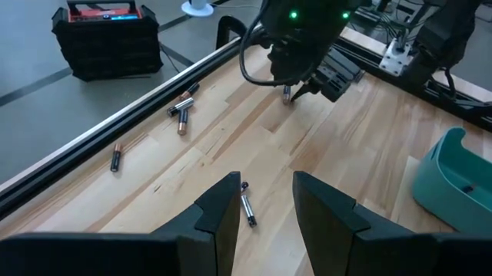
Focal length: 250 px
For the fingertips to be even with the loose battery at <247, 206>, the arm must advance 8 inches.
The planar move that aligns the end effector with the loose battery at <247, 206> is 0 inches to the left and 6 inches down.
